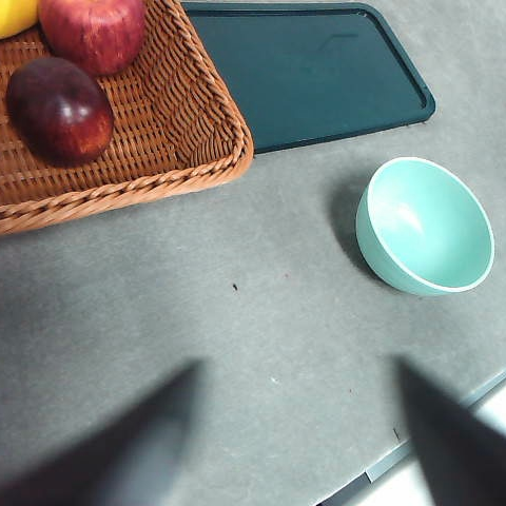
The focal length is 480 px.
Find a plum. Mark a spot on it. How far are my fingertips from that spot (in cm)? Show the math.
Where the fingertips would meet: pixel (302, 368), depth ≈ 12.3 cm
Plum: pixel (59, 108), depth ≈ 28.1 cm
Ahead = object depth − fingertip depth = 28.1 − 12.3 = 15.8 cm
Right of the fingertips ≈ -14.1 cm
Down from the fingertips ≈ -11.5 cm
Straight-line distance = √(ahead² + right² + down²) = √(15.8² + (-14.1)² + (-11.5)²) = 24.1 cm
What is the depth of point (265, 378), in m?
0.33
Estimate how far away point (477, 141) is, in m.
0.55
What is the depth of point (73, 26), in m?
0.31
